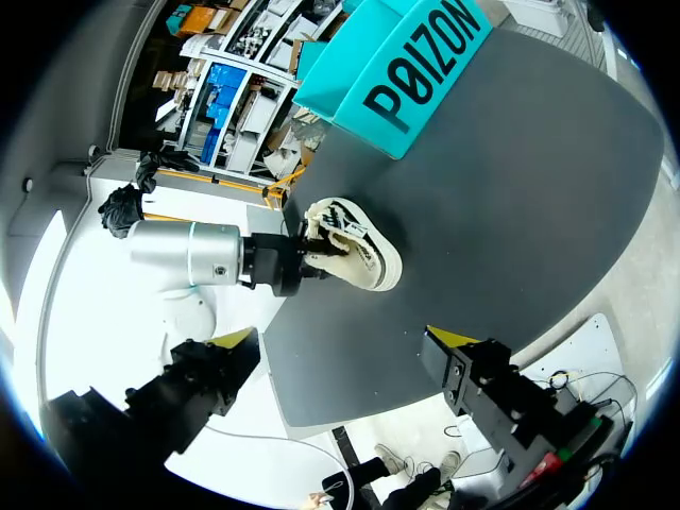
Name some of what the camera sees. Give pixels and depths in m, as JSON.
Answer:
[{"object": "black table", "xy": [510, 181], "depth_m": 0.216}, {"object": "shoe", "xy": [357, 254], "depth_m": 0.387}]

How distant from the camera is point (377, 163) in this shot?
0.419m

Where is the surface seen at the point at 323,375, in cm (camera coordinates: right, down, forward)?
(-4.3, 29.1, 47.0)

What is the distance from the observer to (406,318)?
326mm

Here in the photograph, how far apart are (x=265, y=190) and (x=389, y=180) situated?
2.058m

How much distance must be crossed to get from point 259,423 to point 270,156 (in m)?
2.633

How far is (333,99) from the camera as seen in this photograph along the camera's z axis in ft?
1.587

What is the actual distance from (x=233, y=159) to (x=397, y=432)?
2835mm

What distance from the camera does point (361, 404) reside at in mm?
365

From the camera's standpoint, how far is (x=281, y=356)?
2.165 feet

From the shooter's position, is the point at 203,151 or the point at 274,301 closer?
the point at 274,301

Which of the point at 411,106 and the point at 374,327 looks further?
the point at 374,327

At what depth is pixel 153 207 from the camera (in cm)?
155.3

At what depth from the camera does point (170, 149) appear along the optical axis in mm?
1683

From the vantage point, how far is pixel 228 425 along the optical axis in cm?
100.7

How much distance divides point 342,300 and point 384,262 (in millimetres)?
153

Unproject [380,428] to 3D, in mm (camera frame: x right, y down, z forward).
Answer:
(269, 1210, 1162)

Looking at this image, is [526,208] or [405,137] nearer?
[526,208]
